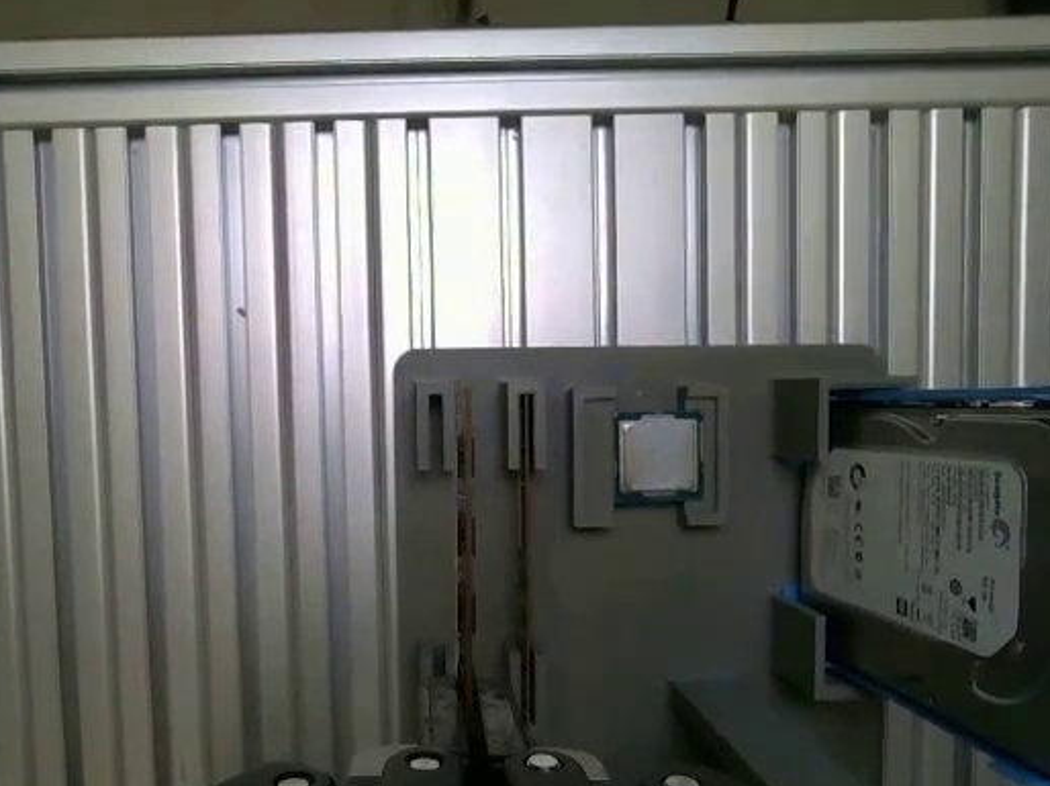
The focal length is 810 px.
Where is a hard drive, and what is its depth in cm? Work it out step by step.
Location: (930, 525)
Edge pixels: (930, 395), (930, 715)
Apparent size = 715 − 395 = 320 px
Actual size ≈ 10.4 cm
Depth = focal length × actual size / apparent size = 810 × 10.4 / 320 = 26.3 cm
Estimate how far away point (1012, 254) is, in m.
0.342
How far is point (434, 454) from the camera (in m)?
0.337
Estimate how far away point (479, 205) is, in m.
0.340
